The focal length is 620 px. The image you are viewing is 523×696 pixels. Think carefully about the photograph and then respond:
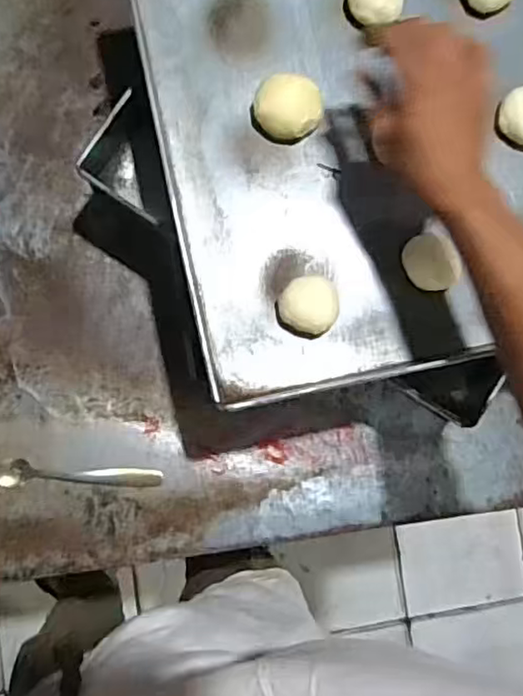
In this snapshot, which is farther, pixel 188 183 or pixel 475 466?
pixel 475 466

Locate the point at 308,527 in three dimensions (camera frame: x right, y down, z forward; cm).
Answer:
(5.2, 19.7, 67.8)

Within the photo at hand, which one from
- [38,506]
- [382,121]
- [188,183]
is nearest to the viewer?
[382,121]

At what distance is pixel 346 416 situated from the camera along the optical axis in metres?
0.689

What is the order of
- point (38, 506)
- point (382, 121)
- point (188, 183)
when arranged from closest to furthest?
point (382, 121), point (188, 183), point (38, 506)

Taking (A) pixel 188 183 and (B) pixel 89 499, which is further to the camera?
(B) pixel 89 499

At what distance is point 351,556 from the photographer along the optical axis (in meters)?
1.397

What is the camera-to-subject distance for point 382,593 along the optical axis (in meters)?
1.404

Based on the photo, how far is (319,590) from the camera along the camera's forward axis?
1386 millimetres

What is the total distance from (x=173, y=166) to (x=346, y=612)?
1.157 m

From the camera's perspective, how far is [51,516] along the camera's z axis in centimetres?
65.5

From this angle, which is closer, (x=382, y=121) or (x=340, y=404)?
(x=382, y=121)

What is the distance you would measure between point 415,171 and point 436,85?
67mm

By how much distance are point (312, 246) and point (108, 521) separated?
14.15 inches

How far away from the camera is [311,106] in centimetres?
56.1

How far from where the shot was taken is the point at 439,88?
0.469 m

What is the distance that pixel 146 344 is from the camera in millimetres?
675

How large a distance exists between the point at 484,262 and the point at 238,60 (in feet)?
1.029

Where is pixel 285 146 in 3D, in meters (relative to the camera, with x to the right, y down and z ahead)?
(0.023, -0.191, 0.589)

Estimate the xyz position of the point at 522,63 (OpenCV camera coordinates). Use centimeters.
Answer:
(26.0, -28.2, 61.5)

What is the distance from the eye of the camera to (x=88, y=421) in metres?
0.664

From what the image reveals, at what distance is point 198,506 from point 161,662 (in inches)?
7.01

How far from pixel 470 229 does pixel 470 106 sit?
0.100 m
